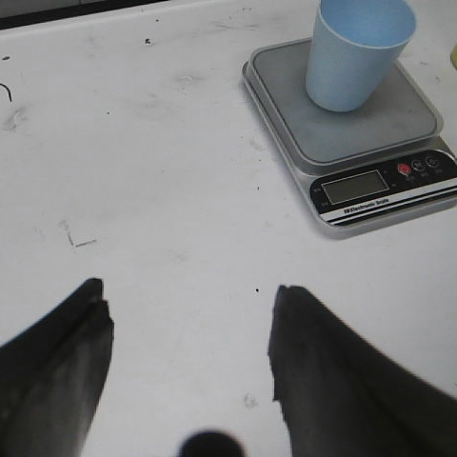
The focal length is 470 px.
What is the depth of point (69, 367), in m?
0.089
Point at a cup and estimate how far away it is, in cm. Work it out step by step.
Position in the image: (381, 32)
Edges: (311, 46), (394, 60)
Apparent size = √((394 - 311)² + (60 - 46)²) = 84 px
Actual size ≈ 6.4 cm
Distance = focal length · actual size / apparent size = 470 · 6.4 / 84 = 35.8 cm
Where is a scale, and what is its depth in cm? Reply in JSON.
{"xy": [372, 167], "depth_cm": 40.8}
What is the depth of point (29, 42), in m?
0.499
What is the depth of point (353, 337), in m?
0.092
